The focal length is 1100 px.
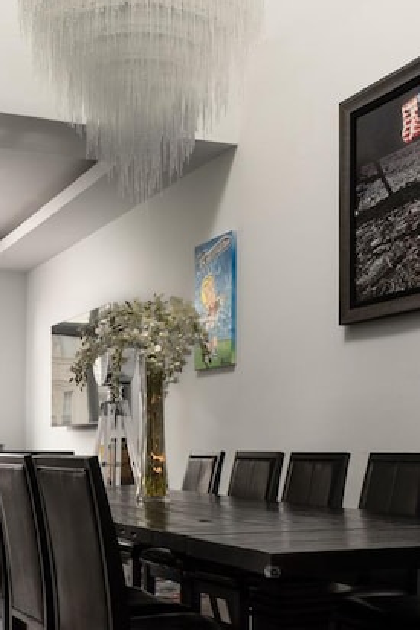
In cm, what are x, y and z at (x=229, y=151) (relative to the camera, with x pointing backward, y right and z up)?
(-746, 14, 112)

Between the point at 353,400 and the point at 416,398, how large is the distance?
1.95 ft

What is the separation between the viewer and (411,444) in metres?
5.37

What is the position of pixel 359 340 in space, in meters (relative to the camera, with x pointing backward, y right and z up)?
(-5.84, 0.79, -0.13)

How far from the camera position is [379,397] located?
18.6 ft

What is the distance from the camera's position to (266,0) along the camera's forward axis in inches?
277

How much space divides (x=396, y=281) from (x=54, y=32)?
6.69 ft

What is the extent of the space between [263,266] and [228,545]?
14.3 ft

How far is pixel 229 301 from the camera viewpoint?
7.34 metres

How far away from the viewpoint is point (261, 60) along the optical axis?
7034 mm

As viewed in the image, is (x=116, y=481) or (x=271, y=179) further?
(x=271, y=179)

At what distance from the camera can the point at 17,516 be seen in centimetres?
343

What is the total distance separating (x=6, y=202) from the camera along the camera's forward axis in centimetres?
1104

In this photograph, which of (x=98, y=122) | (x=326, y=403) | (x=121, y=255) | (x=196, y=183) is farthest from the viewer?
(x=121, y=255)

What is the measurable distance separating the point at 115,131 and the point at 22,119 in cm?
188

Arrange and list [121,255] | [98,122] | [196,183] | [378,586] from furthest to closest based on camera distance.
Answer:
[121,255] > [196,183] > [98,122] > [378,586]

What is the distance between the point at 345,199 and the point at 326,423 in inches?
49.7

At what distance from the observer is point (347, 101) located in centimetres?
593

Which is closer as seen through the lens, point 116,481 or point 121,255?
point 116,481

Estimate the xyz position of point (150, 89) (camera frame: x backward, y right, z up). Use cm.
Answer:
(-490, -27, 102)

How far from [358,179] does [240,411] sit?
205 cm

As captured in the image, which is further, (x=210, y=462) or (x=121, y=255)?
(x=121, y=255)

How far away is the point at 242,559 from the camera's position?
103 inches
